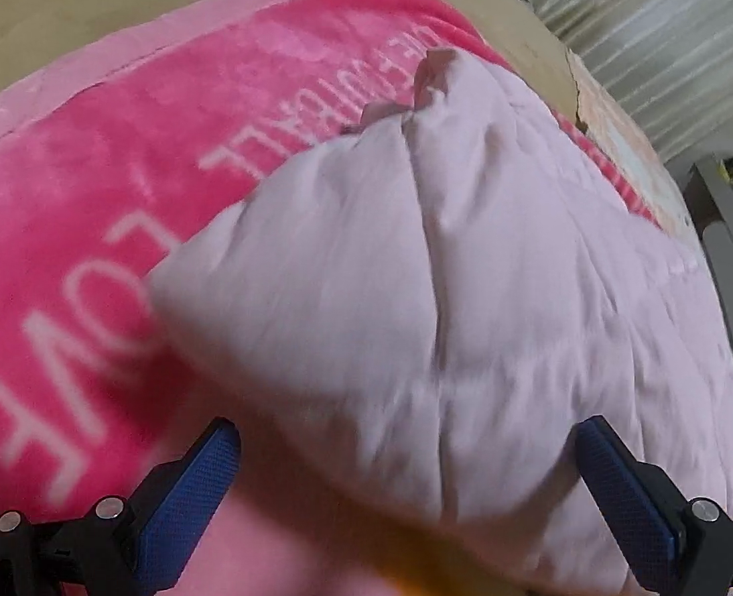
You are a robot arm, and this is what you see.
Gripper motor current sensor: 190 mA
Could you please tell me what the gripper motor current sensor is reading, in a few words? 190 mA
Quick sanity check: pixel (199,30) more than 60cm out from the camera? no
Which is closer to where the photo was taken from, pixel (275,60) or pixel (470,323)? pixel (470,323)
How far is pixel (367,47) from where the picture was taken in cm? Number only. 32.9
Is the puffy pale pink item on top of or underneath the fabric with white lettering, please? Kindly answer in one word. On
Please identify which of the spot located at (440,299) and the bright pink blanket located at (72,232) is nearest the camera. spot located at (440,299)
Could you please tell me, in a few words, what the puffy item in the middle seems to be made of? Soft padded fabric
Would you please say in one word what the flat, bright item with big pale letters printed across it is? Blanket
